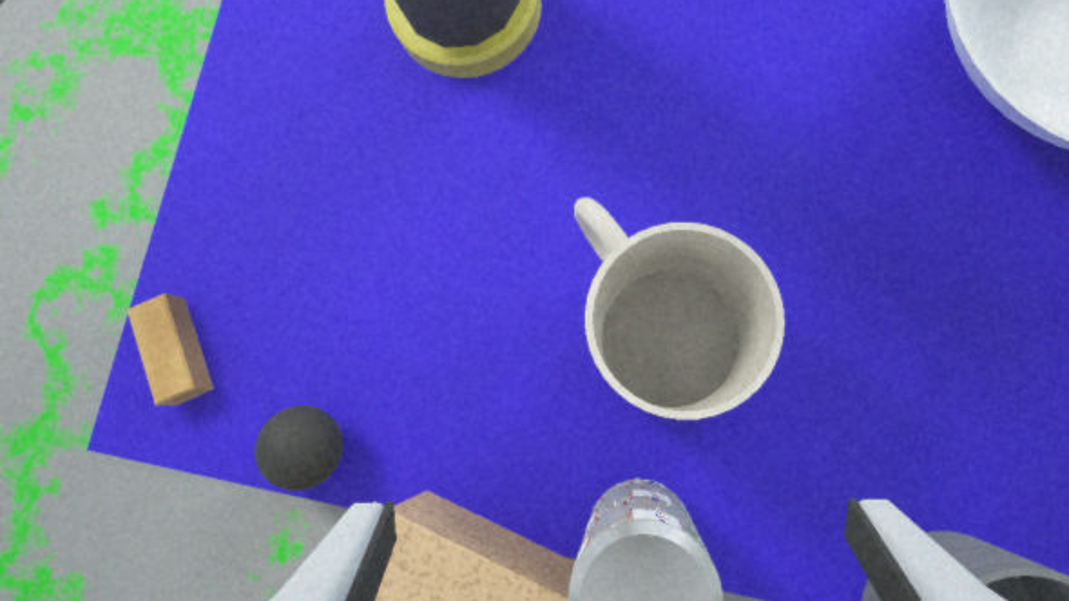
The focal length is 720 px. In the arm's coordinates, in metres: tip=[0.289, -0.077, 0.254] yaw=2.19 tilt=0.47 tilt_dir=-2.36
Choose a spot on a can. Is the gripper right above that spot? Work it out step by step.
Can: at (642, 569)
Going straight down, the gripper lands at: (626, 441)
Error right in the picture ≈ 0.005 m
Error up in the picture ≈ -0.034 m
Picture right, in the arm's axes = (cos(yaw), sin(yaw)) = (cos(2.19), sin(2.19)) = (-0.580, 0.814)
Picture up, in the arm's axes = (-sin(yaw), cos(yaw)) = (-0.814, -0.580)
Move = error right × picture right + error up × picture up = 0.005 × (-0.580, 0.814) + (-0.034) × (-0.814, -0.580) = (0.025, 0.024) m
Target = tip + move = (0.289, -0.077) + (0.025, 0.024) = (0.314, -0.053) m
Length of the move = √(0.025² + 0.024²) = 0.035 m
Lined up (within 0.02 m)? 0.035 ≥ 0.02, so no
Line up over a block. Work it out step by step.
Block: at (169, 350)
Going straight down, the gripper lands at: (626, 441)
Error right in the picture ≈ -0.245 m
Error up in the picture ≈ 0.049 m
Picture right, in the arm's axes = (cos(yaw), sin(yaw)) = (cos(2.19), sin(2.19)) = (-0.580, 0.814)
Picture up, in the arm's axes = (-sin(yaw), cos(yaw)) = (-0.814, -0.580)
Move = error right × picture right + error up × picture up = -0.245 × (-0.580, 0.814) + 0.049 × (-0.814, -0.580) = (0.102, -0.228) m
Target = tip + move = (0.289, -0.077) + (0.102, -0.228) = (0.391, -0.305) m
Length of the move = √(0.102² + (-0.228)²) = 0.250 m
Lined up before moving (within 0.02 m)? 0.250 ≥ 0.02, so no
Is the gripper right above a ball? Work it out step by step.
Ball: at (299, 448)
Going straight down, the gripper lands at: (626, 441)
Error right in the picture ≈ -0.160 m
Error up in the picture ≈ 0.000 m
Picture right, in the arm's axes = (cos(yaw), sin(yaw)) = (cos(2.19), sin(2.19)) = (-0.580, 0.814)
Picture up, in the arm's axes = (-sin(yaw), cos(yaw)) = (-0.814, -0.580)
Move = error right × picture right + error up × picture up = -0.160 × (-0.580, 0.814) + 0.000 × (-0.814, -0.580) = (0.093, -0.130) m
Target = tip + move = (0.289, -0.077) + (0.093, -0.130) = (0.382, -0.207) m
Length of the move = √(0.093² + (-0.130)²) = 0.160 m
Lined up (within 0.02 m)? 0.160 ≥ 0.02, so no
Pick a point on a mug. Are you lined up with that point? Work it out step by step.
Mug: at (680, 315)
Going straight down, the gripper lands at: (626, 441)
Error right in the picture ≈ 0.030 m
Error up in the picture ≈ 0.066 m
Picture right, in the arm's axes = (cos(yaw), sin(yaw)) = (cos(2.19), sin(2.19)) = (-0.580, 0.814)
Picture up, in the arm's axes = (-sin(yaw), cos(yaw)) = (-0.814, -0.580)
Move = error right × picture right + error up × picture up = 0.030 × (-0.580, 0.814) + 0.066 × (-0.814, -0.580) = (-0.071, -0.014) m
Target = tip + move = (0.289, -0.077) + (-0.071, -0.014) = (0.218, -0.091) m
Length of the move = √((-0.071)² + (-0.014)²) = 0.072 m
Lined up (within 0.02 m)? 0.072 ≥ 0.02, so no
